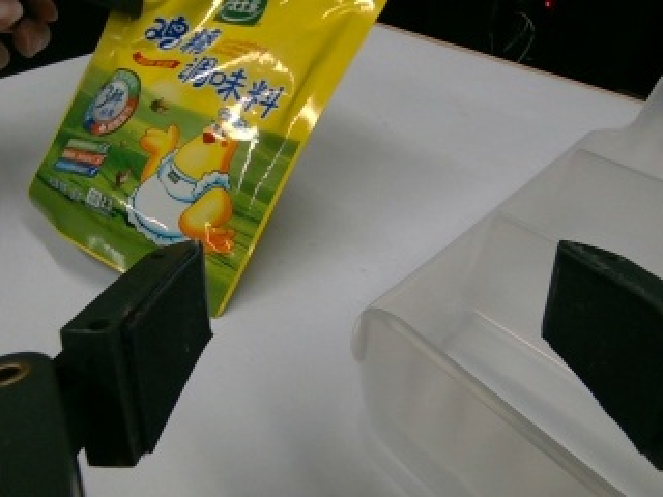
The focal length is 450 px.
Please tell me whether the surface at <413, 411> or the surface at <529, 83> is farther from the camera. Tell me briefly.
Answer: The surface at <529, 83> is more distant.
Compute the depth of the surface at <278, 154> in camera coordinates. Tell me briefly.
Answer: About 9.0 inches.
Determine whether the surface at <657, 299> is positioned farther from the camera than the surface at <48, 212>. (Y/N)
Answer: N
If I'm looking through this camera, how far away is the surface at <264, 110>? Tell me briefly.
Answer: It's 9.2 inches away.
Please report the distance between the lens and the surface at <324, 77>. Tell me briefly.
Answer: Approximately 8.9 inches.
